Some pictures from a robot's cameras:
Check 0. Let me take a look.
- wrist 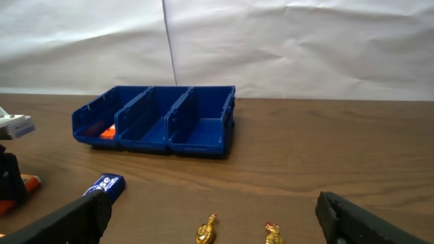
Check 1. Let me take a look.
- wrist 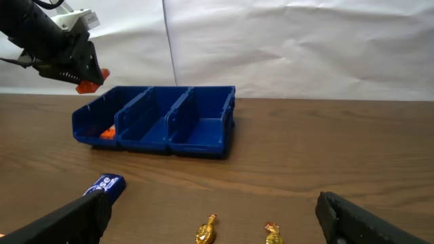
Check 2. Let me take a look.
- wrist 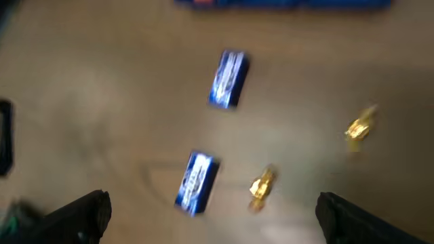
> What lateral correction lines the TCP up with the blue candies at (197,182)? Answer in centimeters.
2.6 left
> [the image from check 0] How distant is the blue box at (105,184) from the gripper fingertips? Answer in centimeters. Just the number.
28.0
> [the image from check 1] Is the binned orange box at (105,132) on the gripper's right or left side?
left
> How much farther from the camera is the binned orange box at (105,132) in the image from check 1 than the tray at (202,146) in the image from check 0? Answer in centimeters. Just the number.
7.5
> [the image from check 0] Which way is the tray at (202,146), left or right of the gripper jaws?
left
